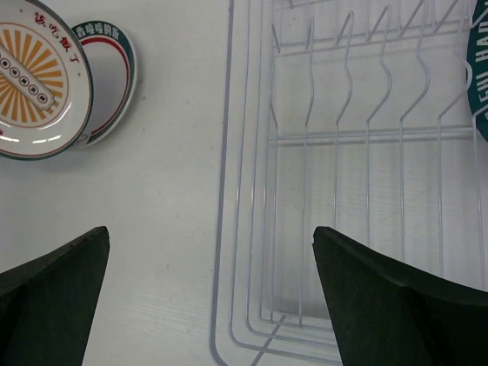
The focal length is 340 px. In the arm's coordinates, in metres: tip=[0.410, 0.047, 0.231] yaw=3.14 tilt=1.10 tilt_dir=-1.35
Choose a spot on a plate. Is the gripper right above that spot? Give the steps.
Plate: at (5, 55)
Where the gripper would land: (300, 247)
Error right in the picture ~ -0.305 m
Error up in the picture ~ 0.228 m
Picture right, in the arm's axes = (cos(yaw), sin(yaw)) = (cos(3.14), sin(3.14)) = (-1.000, 0.002)
Picture up, in the arm's axes = (-sin(yaw), cos(yaw)) = (-0.002, -1.000)
Move = error right * picture right + error up * picture up = -0.305 * (-1.000, 0.002) + 0.228 * (-0.002, -1.000) = (0.305, -0.229) m
New position = tip + move = (0.410, 0.047) + (0.305, -0.229) = (0.715, -0.182) m
Length of the move = sqrt(0.305**2 + (-0.229)**2) = 0.381 m
Lined up (within 0.02 m)? 0.381 >= 0.02, so no
